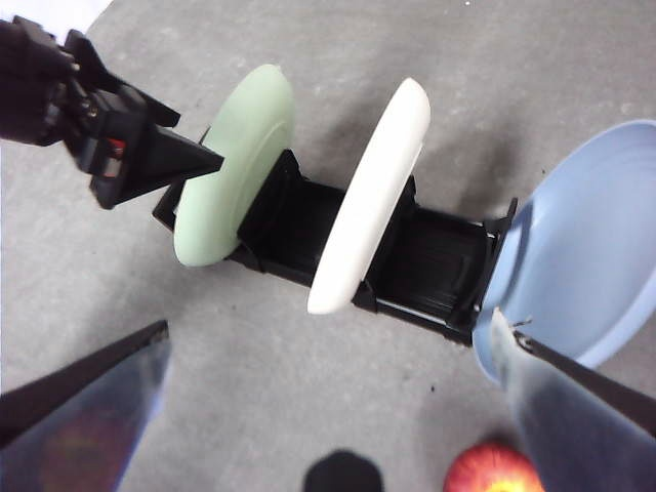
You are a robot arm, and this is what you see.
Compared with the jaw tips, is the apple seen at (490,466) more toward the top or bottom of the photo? bottom
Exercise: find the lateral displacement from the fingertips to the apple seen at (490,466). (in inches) right: 4.0
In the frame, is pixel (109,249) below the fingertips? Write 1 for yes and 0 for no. 0
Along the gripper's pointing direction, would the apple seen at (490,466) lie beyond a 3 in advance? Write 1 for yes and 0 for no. 1
